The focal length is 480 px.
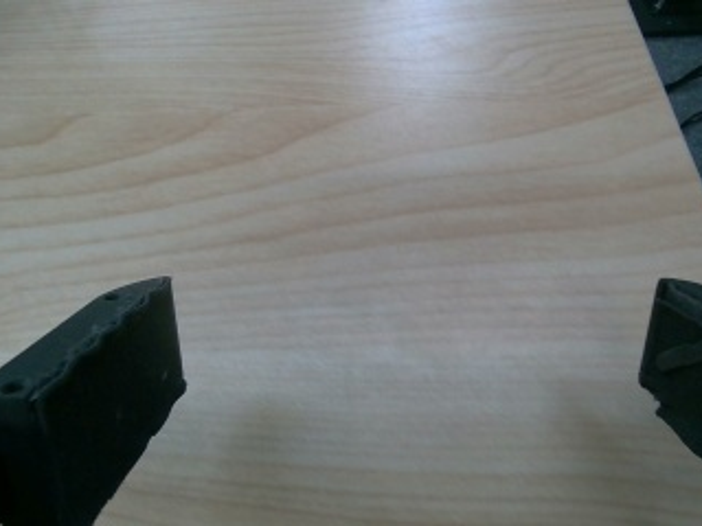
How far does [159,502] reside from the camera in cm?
10.7

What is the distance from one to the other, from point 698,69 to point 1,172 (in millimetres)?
1390

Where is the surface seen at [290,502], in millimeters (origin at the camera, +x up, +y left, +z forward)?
(-52, 13, 104)

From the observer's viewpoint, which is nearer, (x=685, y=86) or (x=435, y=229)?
(x=435, y=229)

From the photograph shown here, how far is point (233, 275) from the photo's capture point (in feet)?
0.436

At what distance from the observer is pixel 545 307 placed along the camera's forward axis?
12.0cm

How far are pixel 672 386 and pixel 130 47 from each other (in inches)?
8.11

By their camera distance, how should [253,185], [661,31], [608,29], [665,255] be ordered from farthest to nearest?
[661,31], [608,29], [253,185], [665,255]

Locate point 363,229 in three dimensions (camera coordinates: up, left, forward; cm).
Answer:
(1.0, -0.4, 13.6)

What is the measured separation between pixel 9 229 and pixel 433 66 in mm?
146

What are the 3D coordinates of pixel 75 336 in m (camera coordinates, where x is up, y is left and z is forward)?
(-0.010, 0.037, 0.066)

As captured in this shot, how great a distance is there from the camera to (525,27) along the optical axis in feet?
0.565

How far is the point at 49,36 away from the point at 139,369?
0.185 metres

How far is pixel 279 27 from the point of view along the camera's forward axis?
185 millimetres

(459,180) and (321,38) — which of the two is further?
(321,38)

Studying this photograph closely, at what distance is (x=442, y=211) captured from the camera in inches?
5.38

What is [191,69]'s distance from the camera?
0.177m

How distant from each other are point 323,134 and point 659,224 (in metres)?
0.103

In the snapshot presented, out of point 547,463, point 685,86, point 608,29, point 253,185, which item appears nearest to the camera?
point 547,463

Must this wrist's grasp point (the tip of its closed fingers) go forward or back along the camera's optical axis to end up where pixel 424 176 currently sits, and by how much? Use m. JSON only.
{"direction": "forward", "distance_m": 0.031}

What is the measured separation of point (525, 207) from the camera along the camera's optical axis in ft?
0.442

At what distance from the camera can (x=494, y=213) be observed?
0.135m

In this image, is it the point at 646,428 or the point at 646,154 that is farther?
the point at 646,154

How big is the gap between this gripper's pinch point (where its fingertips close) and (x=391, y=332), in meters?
0.014

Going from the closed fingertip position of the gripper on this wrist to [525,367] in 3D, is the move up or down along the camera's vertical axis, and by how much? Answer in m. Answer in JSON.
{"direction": "down", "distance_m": 0.019}

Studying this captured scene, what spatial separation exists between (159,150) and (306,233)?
0.061 meters

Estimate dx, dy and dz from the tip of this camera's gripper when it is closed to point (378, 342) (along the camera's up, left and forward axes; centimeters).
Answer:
(-1.4, 0.6, 0.8)
